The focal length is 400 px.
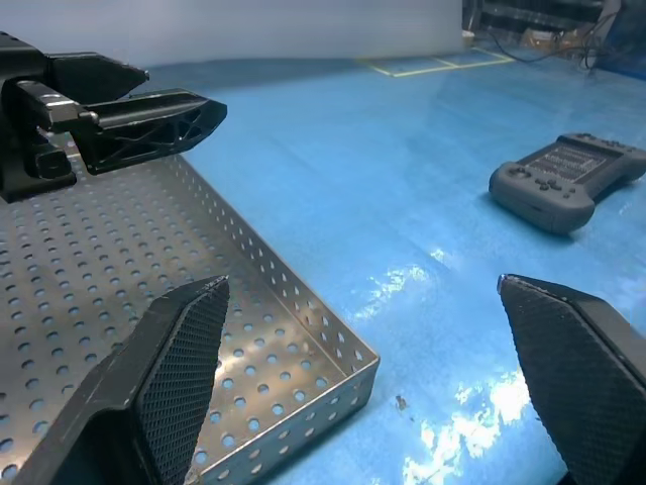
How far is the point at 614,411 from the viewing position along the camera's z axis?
64mm

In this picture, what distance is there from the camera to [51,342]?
24.0 cm

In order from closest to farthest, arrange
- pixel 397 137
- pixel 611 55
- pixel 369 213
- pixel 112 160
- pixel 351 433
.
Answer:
pixel 112 160
pixel 351 433
pixel 369 213
pixel 397 137
pixel 611 55

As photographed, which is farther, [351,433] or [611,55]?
[611,55]

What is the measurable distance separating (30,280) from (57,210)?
9.4 cm

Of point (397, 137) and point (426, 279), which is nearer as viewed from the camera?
point (426, 279)

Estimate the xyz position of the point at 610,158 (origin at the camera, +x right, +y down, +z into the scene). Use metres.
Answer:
(0.323, -0.094, 0.435)

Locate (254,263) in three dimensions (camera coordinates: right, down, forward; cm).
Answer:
(-4.5, 1.5, 29.4)

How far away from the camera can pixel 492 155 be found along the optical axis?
50.4cm

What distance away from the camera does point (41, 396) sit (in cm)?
21.2

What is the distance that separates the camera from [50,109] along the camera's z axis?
0.144 m

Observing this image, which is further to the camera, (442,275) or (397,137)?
(397,137)

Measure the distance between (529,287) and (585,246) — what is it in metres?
0.325

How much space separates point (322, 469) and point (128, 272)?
0.197 meters

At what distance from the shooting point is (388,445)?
0.204 m

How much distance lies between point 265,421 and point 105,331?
121 mm

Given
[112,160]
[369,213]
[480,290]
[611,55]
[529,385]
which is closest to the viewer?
[529,385]

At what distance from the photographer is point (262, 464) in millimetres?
182

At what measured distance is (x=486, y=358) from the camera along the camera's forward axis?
0.249 metres

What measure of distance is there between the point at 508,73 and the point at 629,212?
1.926 ft

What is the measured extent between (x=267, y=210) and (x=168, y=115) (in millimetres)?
205

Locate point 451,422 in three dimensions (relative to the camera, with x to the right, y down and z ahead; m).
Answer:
(0.073, 0.097, 0.215)

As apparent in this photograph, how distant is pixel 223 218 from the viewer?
1.063 feet
